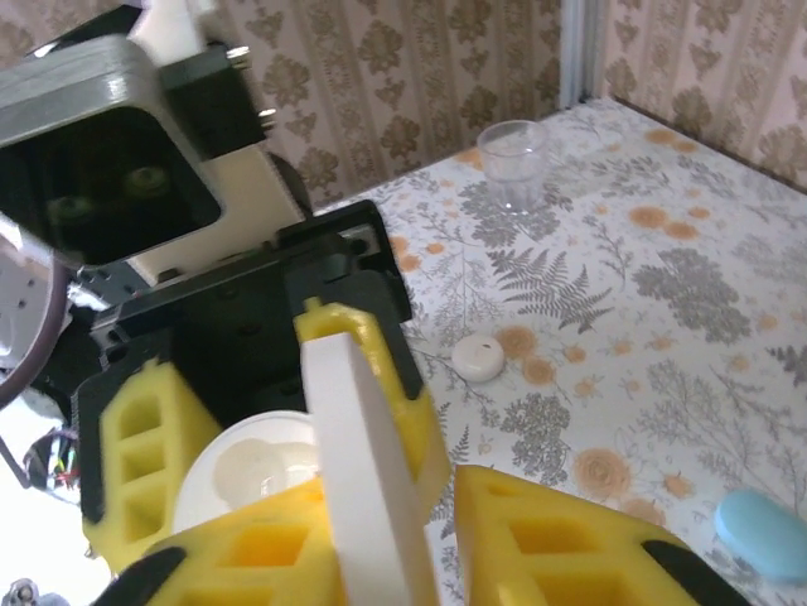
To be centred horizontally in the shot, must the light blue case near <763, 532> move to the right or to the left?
Left

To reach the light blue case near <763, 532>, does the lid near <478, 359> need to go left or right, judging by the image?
Right

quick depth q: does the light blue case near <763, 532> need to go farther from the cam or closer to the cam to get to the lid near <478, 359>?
Farther

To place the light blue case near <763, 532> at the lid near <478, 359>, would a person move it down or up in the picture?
Up

